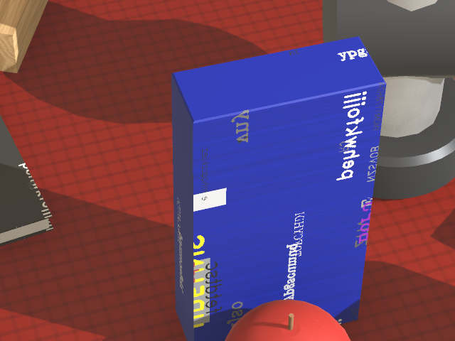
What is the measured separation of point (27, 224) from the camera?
84.5 centimetres

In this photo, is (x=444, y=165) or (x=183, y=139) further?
(x=444, y=165)

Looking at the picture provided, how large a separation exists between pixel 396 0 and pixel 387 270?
156 mm

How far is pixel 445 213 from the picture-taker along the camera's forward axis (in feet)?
2.858

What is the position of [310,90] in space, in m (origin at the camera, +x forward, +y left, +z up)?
(0.682, -0.039, 0.037)

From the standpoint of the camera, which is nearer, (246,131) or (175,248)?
(246,131)

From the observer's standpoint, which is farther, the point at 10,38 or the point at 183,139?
the point at 10,38

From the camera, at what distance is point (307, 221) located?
73.9 cm

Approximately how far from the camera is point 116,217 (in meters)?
0.865

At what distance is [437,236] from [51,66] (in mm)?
281

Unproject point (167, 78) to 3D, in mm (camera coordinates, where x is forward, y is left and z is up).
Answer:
(952, 39, 60)

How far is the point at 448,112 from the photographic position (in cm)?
88.2

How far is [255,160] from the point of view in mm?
696

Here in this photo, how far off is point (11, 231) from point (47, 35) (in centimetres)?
18.5

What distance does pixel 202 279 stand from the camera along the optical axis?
29.36 inches

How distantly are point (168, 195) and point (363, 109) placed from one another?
0.702ft

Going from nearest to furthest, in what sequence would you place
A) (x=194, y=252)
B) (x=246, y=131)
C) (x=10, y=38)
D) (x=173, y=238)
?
(x=246, y=131)
(x=194, y=252)
(x=173, y=238)
(x=10, y=38)

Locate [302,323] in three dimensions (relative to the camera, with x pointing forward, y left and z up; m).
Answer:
(0.729, -0.037, -0.076)

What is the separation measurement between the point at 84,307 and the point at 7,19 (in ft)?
0.731

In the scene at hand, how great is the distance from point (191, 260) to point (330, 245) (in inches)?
2.95

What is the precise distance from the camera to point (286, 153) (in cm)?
69.9

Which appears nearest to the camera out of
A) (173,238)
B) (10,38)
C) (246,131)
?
(246,131)

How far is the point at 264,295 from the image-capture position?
771 millimetres
